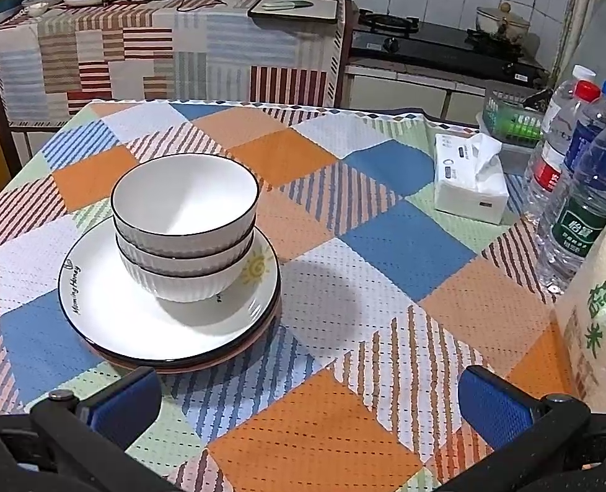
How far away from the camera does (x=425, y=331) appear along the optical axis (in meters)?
0.426

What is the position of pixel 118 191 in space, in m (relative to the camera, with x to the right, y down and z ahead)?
(-0.150, -0.046, 0.355)

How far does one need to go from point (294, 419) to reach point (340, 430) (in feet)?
0.124

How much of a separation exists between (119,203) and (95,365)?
0.477 ft

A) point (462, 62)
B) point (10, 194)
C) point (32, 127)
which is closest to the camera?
point (10, 194)

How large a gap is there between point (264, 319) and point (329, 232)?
0.184 m

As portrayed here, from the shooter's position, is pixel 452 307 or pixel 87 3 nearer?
pixel 452 307

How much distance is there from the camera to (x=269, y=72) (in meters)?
1.451

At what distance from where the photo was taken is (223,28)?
135.8 centimetres

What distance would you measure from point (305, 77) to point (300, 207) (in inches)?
40.27

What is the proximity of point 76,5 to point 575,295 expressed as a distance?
6.015 feet

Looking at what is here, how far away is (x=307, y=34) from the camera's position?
1.354 metres

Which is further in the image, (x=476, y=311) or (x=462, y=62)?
(x=462, y=62)

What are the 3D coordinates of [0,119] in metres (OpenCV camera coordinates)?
(-0.571, -0.246, 0.714)

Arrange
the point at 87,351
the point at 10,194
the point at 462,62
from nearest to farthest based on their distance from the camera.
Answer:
the point at 87,351 → the point at 10,194 → the point at 462,62

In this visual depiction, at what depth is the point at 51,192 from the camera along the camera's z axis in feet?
1.852

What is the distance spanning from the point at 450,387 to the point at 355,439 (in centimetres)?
10.1

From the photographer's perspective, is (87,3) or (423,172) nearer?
(423,172)

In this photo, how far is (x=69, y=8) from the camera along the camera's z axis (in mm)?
1442

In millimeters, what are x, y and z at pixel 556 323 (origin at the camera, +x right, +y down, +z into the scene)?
(259, 77, 419)

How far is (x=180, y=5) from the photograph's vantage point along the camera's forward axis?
140.5 centimetres

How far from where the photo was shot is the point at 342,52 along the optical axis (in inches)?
54.70

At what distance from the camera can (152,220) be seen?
390mm
